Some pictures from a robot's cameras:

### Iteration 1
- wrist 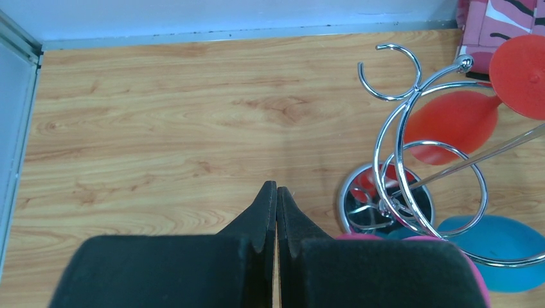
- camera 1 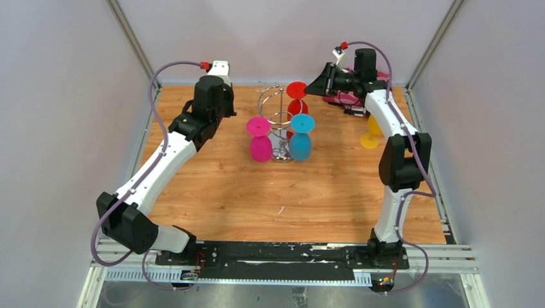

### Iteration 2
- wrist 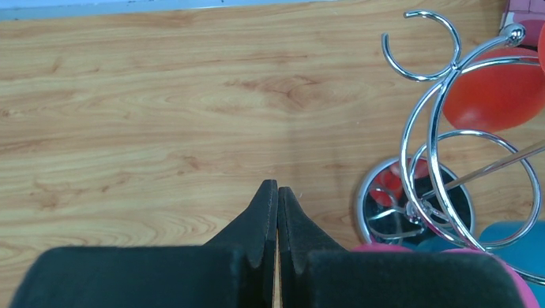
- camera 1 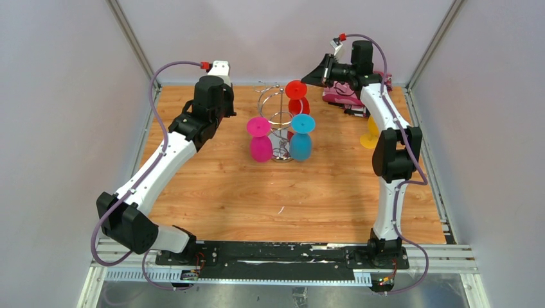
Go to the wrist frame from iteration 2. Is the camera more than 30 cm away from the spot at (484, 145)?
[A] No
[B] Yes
B
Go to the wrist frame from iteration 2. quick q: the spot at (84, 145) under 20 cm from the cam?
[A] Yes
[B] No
B
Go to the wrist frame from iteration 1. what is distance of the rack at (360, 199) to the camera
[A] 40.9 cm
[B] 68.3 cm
A
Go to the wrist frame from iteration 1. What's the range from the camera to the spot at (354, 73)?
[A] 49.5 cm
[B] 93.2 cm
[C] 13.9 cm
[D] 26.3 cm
A
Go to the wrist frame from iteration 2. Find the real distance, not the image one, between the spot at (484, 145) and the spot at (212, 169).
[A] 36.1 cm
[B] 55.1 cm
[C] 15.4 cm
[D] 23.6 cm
A
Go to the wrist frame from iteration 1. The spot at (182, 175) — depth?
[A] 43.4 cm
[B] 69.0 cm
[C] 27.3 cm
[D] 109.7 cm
A
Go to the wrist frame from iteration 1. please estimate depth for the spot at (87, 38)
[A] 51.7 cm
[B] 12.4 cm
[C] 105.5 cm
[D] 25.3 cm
A
